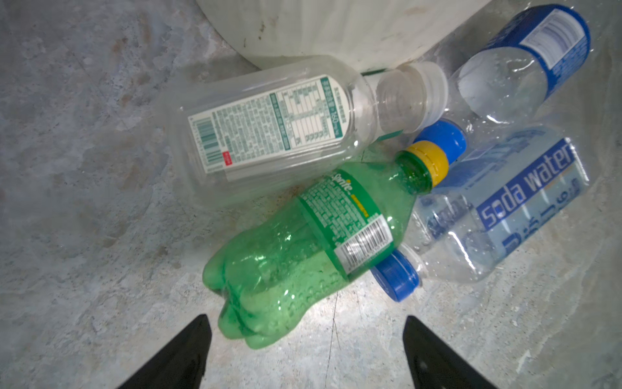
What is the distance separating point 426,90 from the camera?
13.2 centimetres

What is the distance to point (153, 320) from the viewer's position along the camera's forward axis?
0.507 feet

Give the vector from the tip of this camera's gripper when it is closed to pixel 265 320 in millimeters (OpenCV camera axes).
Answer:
(-21, 8, 21)

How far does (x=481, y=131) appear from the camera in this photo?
145 millimetres

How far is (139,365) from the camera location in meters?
0.154

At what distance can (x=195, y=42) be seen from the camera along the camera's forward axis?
155 millimetres

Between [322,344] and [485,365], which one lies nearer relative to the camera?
[322,344]

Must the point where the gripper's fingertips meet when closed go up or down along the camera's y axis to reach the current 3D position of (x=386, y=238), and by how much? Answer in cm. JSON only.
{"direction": "up", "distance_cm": 3.2}

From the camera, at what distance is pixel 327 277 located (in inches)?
4.51

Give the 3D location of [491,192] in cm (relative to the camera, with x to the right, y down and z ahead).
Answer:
(11.2, -0.5, 13.2)

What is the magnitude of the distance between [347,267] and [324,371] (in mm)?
113

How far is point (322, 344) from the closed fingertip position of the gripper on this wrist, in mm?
99

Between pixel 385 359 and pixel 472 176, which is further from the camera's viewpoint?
pixel 385 359

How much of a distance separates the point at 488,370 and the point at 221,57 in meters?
0.334

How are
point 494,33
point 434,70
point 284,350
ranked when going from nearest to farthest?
point 434,70 < point 284,350 < point 494,33

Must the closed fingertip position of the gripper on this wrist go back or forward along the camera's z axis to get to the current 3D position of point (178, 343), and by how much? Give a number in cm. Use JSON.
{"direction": "back", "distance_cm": 1.9}

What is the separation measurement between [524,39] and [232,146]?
18.9cm

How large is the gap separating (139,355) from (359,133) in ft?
0.664

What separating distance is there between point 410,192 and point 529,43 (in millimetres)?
117

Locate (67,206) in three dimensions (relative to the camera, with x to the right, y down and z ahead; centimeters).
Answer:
(-15.9, 0.4, 14.5)

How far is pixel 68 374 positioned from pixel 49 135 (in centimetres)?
15.0

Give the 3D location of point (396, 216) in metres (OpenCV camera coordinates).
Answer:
(0.048, 0.008, 0.117)

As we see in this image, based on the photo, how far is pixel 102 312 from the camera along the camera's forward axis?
149 mm

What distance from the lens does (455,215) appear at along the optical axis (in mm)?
135

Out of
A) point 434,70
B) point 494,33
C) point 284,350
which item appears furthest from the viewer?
point 494,33

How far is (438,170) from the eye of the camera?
0.457ft
